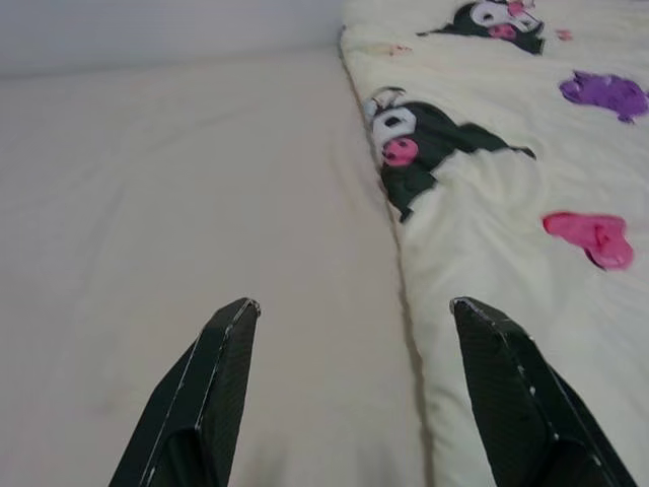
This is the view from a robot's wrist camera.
Input: For this image, is pixel (403,431) less than 15 centimetres away from the camera? (Y/N)
Output: N.
Input: Tell me if pixel (244,247) is beyond 100 centimetres from the camera. (Y/N)
Output: N.
Input: Would you say pixel (123,404) sits under 70 centimetres away from the camera? (Y/N)
Output: Y.
Input: How far into the scene is pixel (463,322), counting from the camera, in cm? No need to be exact.
Output: 11
Input: I'd like the distance from the camera to pixel (480,44). Answer in cm. No need to be exact.
Output: 69
Input: Nearer to camera: pixel (290,440), or pixel (388,171)?
Output: pixel (290,440)
Input: Calculate the distance from pixel (480,44) to pixel (463,322). Answer in cm. No need to be exact.
Output: 72
